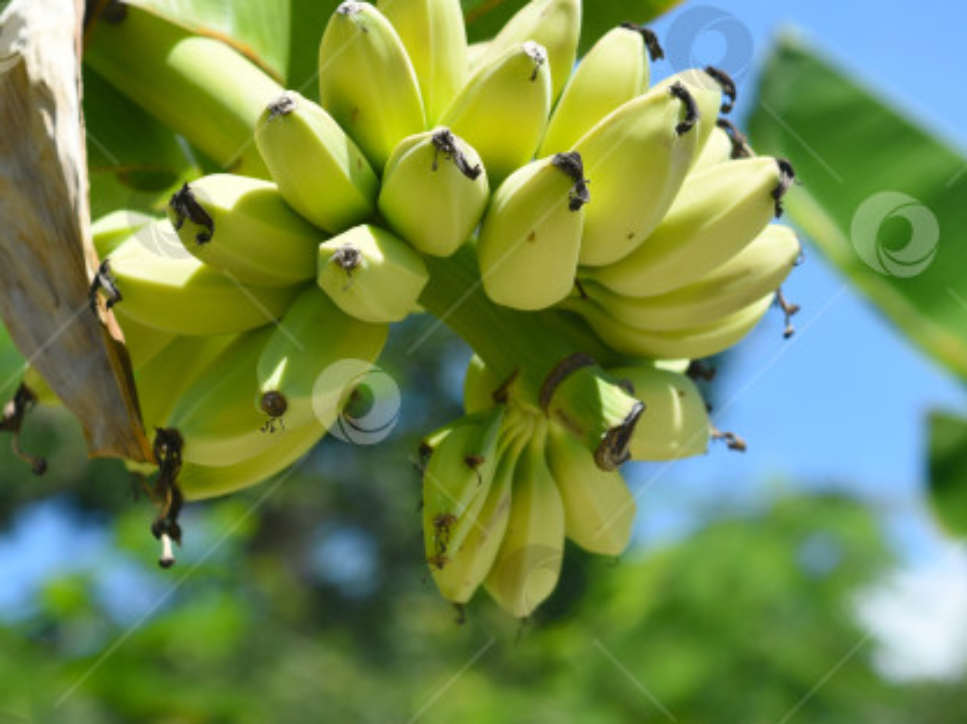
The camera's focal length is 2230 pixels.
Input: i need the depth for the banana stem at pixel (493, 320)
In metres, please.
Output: approx. 0.909 metres
